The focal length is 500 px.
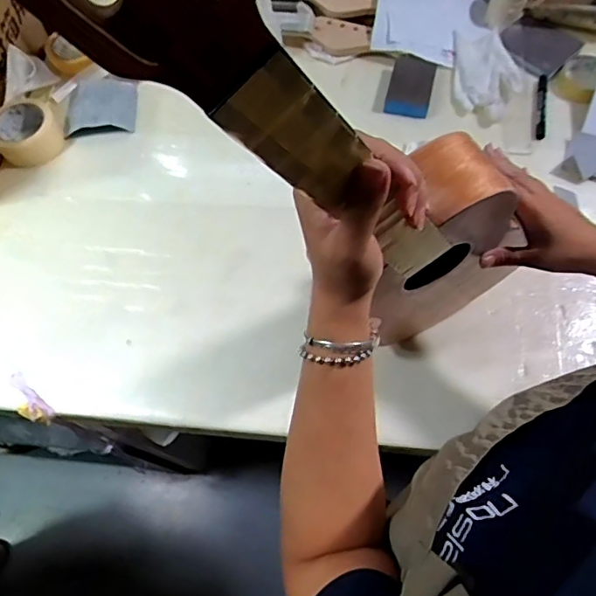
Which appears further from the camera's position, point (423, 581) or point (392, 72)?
point (392, 72)

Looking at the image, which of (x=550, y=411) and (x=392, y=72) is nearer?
(x=550, y=411)

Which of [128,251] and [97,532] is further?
[97,532]

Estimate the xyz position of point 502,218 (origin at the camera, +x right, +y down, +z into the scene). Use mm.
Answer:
(189, -74, 459)

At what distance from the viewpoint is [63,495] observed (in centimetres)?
127.5

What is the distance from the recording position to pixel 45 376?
645 millimetres

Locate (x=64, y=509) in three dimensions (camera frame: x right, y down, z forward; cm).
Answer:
(-59.4, 53.6, 126.3)

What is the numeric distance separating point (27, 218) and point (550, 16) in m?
0.85

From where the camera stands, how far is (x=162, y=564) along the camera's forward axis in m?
1.20

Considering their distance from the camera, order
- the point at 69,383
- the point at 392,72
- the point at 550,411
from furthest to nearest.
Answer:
1. the point at 392,72
2. the point at 69,383
3. the point at 550,411

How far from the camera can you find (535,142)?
72.8 centimetres

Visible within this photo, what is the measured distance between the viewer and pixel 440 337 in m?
0.64

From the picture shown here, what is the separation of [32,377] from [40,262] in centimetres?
17.3

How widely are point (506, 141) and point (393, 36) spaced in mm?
242

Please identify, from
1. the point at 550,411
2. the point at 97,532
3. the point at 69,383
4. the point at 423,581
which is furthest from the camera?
the point at 97,532

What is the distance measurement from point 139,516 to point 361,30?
46.91 inches

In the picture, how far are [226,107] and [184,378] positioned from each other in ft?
1.67

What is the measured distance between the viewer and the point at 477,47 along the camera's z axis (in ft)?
2.53

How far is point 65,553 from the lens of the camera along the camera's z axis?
1215 mm

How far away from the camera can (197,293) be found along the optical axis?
0.67m

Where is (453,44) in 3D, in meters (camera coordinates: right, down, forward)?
(0.242, -0.395, 0.773)

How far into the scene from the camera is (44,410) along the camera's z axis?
2.063ft

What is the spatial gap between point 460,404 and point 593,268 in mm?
235
